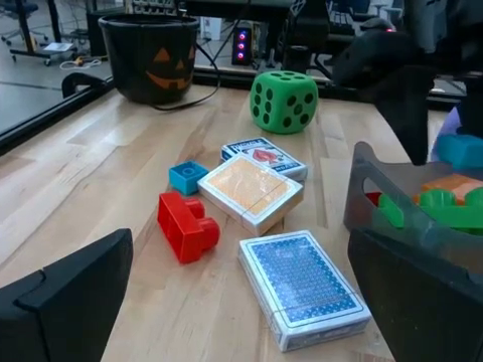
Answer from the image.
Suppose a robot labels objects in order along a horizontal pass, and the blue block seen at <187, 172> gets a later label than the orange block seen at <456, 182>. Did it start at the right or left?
right
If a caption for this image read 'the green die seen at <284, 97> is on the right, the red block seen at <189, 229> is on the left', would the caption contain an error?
no
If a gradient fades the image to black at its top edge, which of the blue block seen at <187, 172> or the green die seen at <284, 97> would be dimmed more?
the green die
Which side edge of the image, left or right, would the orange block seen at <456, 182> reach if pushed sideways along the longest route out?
left
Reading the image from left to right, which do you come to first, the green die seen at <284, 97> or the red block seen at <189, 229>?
the red block
